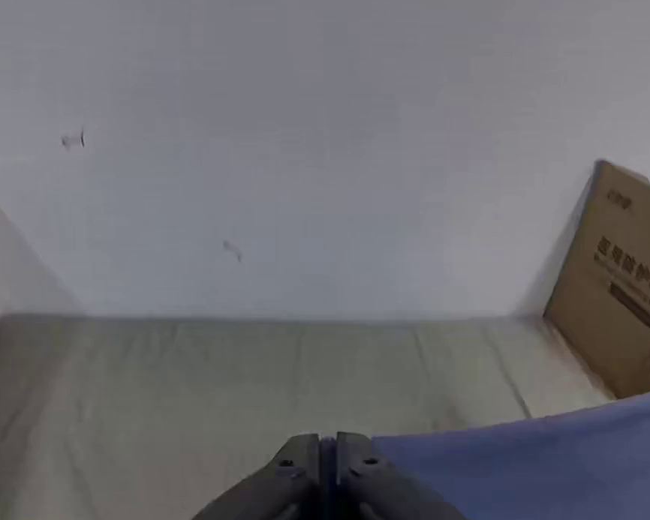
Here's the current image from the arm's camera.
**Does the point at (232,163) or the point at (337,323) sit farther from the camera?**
the point at (337,323)

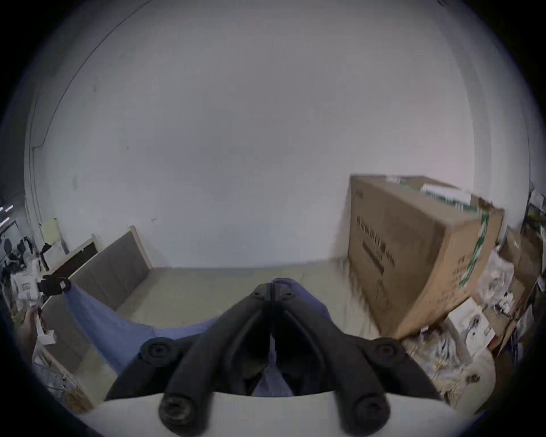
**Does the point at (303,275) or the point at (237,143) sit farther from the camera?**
the point at (303,275)

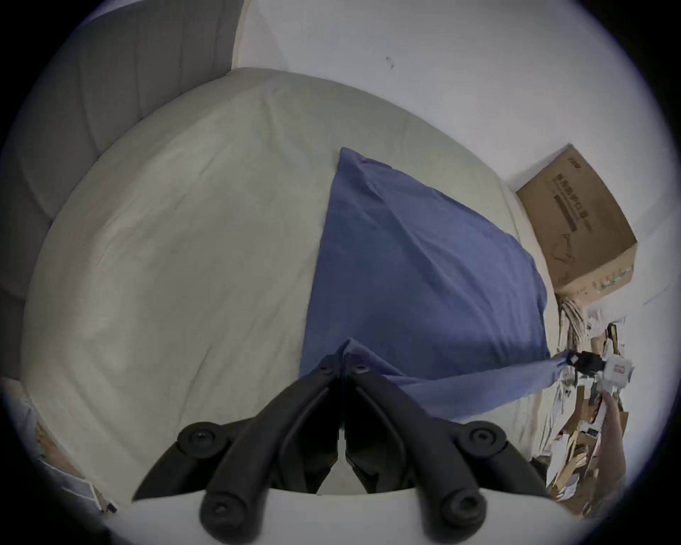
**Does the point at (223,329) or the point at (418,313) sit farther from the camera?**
the point at (418,313)

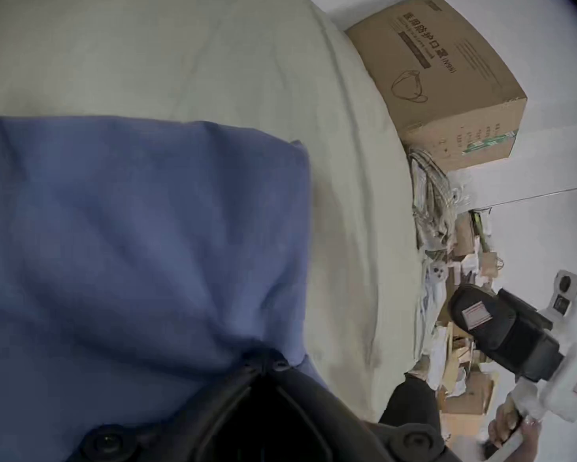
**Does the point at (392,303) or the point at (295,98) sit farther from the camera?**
the point at (392,303)

